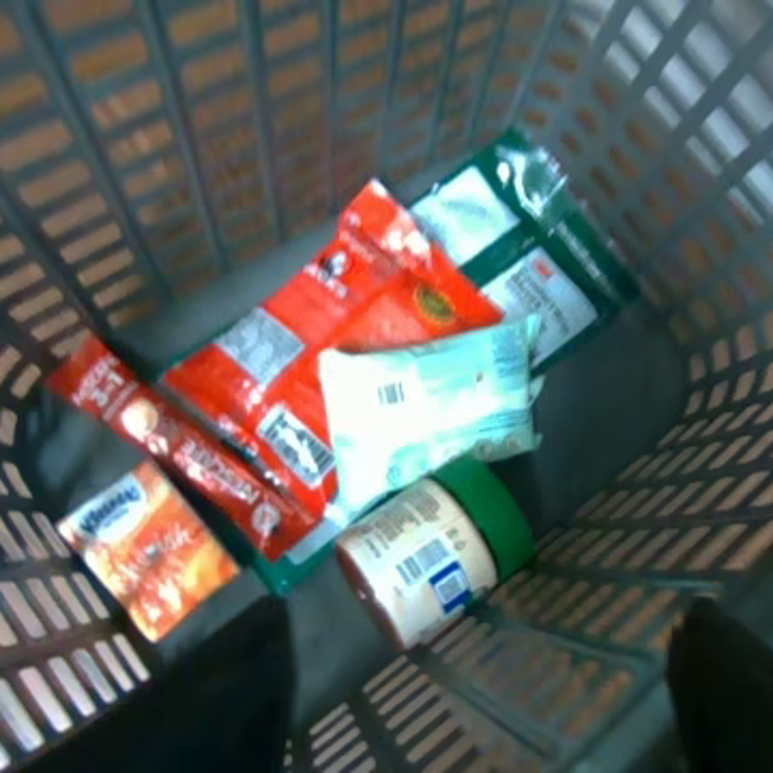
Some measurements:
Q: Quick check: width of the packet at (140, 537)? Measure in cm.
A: Approximately 7.2 centimeters
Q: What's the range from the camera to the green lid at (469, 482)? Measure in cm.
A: Approximately 35.7 centimeters
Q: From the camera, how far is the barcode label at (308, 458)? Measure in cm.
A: Approximately 36.1 centimeters
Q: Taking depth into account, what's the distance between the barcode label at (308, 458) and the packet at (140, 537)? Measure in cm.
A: Approximately 8.7 centimeters
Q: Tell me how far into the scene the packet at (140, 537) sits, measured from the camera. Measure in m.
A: Approximately 0.335 meters
